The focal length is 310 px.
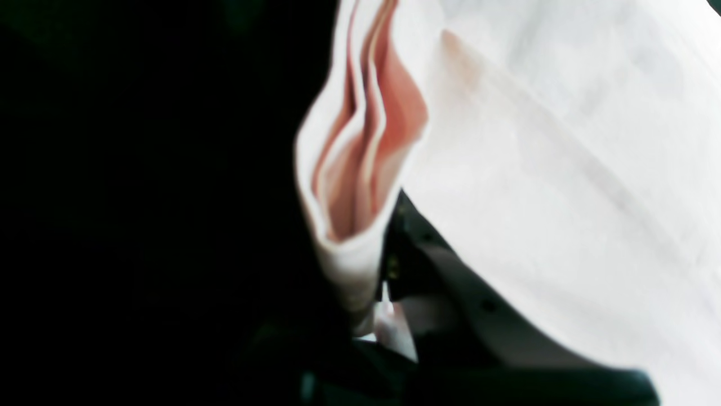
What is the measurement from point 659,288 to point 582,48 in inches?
5.42

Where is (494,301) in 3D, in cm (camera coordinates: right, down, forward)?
(2.7, 2.0, 6.5)

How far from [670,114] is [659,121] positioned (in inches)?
0.42

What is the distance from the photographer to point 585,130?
16.1cm

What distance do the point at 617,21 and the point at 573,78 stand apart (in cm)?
5.8

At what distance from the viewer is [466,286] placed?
0.068 m

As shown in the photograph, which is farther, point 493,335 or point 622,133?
point 622,133

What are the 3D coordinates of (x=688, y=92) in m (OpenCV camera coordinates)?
(0.196, -0.070, 0.182)

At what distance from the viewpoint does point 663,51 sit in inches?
7.25

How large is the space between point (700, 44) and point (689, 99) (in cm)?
4.8

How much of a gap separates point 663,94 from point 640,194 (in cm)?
6.9

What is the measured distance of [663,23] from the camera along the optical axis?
0.189 m

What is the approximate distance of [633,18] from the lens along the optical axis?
7.21 inches

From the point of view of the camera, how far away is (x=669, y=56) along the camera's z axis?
0.605 feet

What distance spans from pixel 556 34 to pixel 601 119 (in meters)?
0.052

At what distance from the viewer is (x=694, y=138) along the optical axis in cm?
17.6

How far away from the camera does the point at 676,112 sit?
17.7cm

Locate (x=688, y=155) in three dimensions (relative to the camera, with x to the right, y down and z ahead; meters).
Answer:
(0.186, -0.030, 0.173)

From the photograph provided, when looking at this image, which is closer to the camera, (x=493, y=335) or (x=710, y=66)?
(x=493, y=335)

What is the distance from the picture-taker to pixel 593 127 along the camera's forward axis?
6.41 inches

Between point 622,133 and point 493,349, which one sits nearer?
point 493,349
